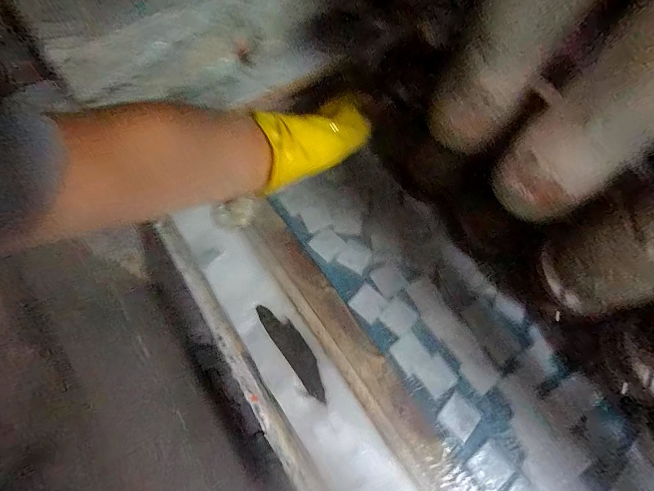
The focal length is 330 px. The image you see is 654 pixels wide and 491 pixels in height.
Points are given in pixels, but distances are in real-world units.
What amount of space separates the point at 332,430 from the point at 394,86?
20.34 inches

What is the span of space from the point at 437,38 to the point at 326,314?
1.409 ft

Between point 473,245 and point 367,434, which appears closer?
point 367,434

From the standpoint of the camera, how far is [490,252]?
1.733ft

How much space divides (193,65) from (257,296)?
32.7 cm

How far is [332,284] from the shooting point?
0.522 meters

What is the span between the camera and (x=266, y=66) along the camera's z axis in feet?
1.330

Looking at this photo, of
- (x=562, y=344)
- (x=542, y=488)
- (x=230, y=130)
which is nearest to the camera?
(x=230, y=130)

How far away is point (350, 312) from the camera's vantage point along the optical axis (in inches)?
20.05

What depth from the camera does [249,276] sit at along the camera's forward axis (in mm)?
533

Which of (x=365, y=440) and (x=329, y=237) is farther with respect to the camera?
(x=329, y=237)

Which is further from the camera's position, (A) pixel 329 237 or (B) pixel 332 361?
(A) pixel 329 237

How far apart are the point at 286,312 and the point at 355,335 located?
11.3cm

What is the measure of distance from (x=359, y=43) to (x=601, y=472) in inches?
25.93

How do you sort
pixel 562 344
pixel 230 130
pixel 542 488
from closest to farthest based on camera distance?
pixel 230 130 → pixel 542 488 → pixel 562 344

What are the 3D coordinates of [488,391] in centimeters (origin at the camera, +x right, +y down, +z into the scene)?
(23.3, 21.1, 47.3)

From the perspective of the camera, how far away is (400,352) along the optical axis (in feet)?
1.603

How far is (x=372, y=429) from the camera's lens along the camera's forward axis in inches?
18.09

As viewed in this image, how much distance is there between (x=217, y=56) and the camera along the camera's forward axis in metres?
0.363

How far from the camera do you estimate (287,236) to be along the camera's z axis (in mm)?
551

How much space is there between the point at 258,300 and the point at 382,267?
20.9cm

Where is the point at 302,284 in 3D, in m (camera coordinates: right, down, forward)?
(-0.039, 0.063, 0.524)

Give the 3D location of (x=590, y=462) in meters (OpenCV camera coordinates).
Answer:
(0.357, 0.293, 0.443)
